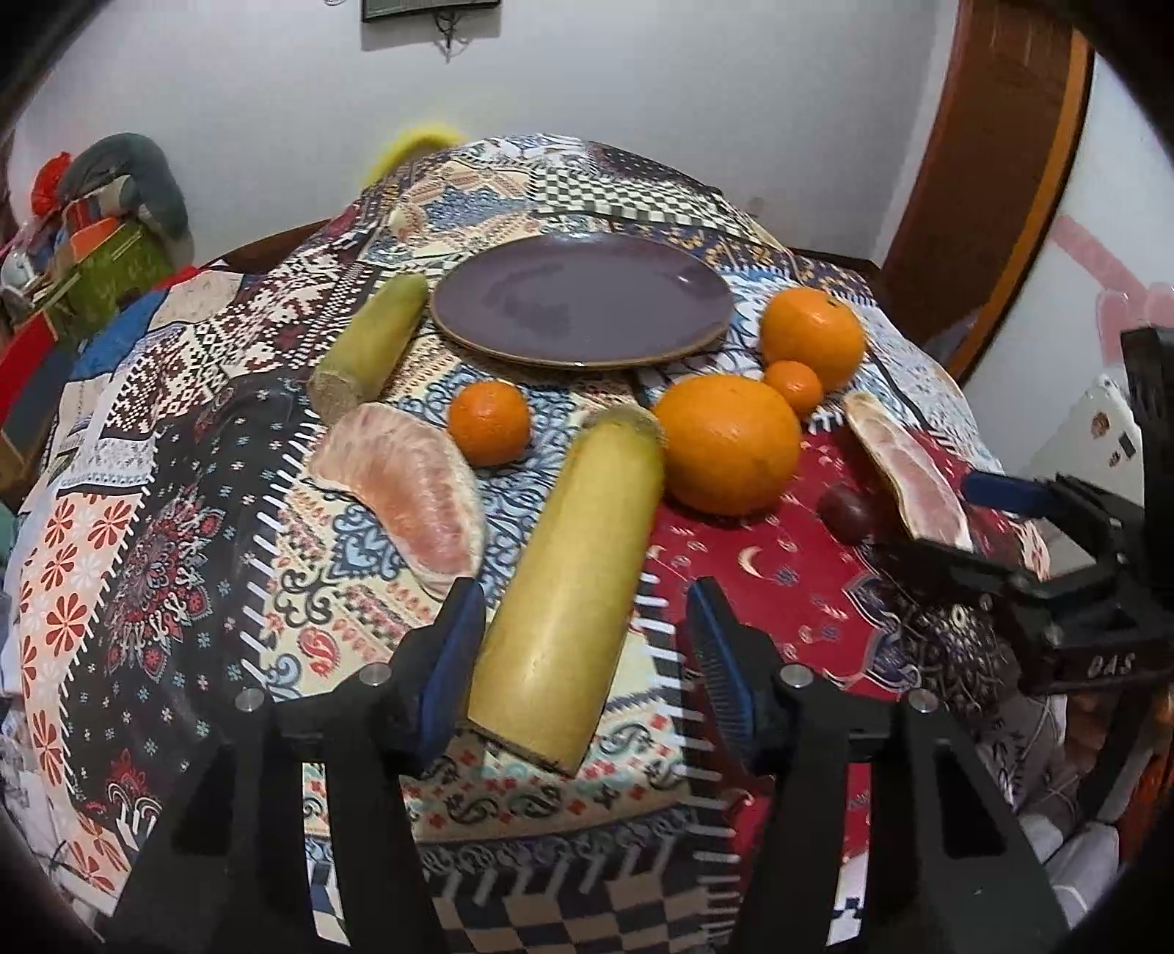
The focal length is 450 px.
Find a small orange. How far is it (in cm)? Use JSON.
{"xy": [491, 412], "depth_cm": 17.8}
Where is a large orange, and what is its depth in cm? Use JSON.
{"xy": [731, 432], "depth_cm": 15.2}
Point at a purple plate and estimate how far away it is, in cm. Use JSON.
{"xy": [605, 299], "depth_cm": 28.2}
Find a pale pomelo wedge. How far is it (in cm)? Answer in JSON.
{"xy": [405, 468], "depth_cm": 15.9}
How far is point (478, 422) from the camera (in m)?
0.177
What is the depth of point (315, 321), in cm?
25.2
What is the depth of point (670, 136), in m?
1.233
